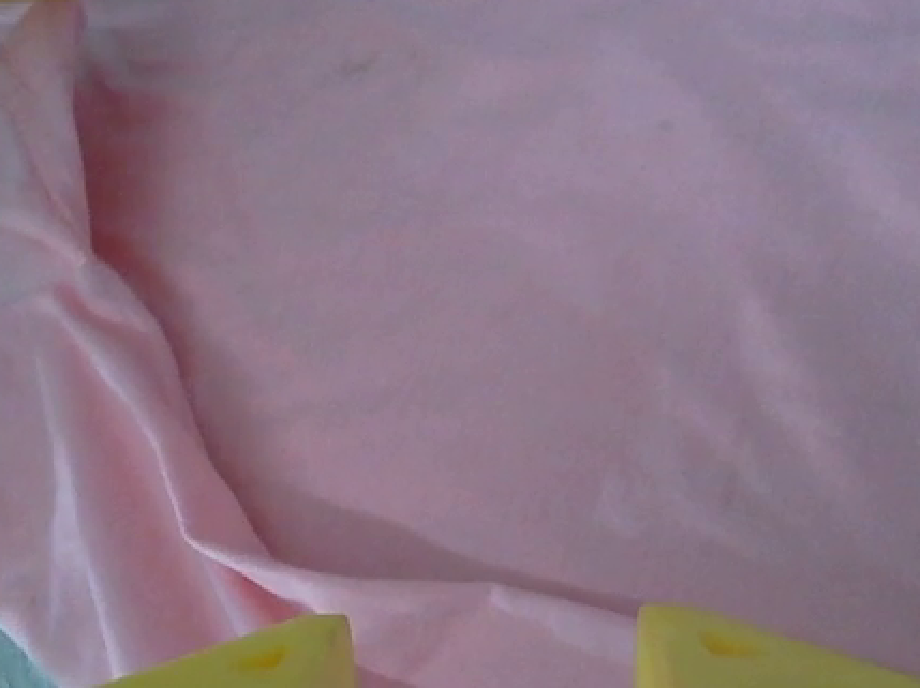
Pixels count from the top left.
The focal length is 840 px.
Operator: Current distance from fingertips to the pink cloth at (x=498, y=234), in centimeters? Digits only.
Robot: 14.1
